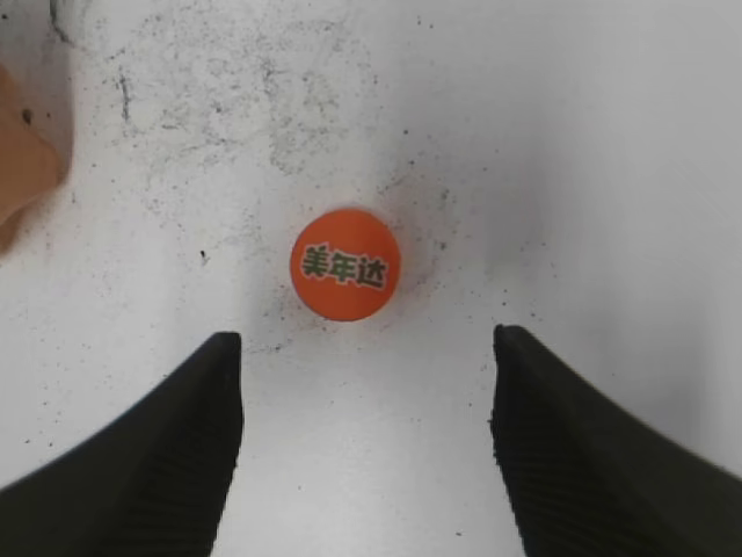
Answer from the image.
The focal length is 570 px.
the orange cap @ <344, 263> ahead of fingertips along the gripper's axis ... 1in
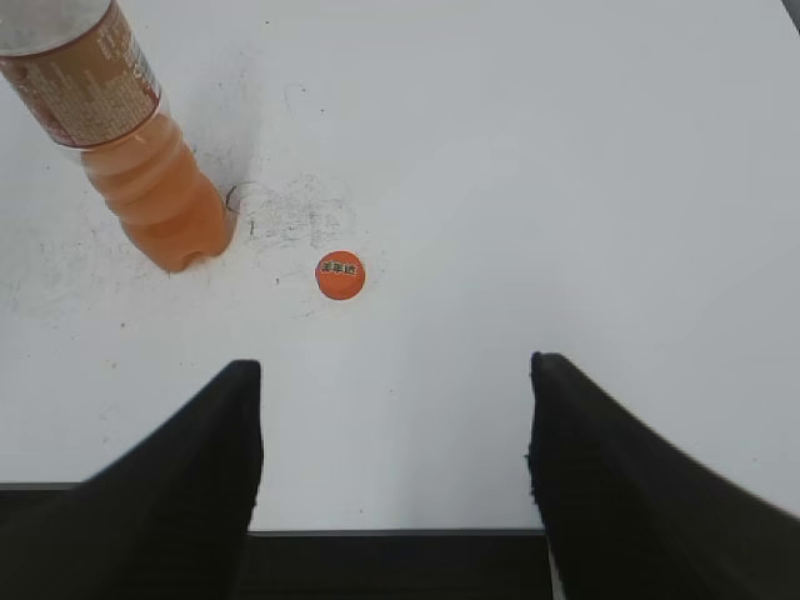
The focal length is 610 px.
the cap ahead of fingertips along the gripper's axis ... 9in
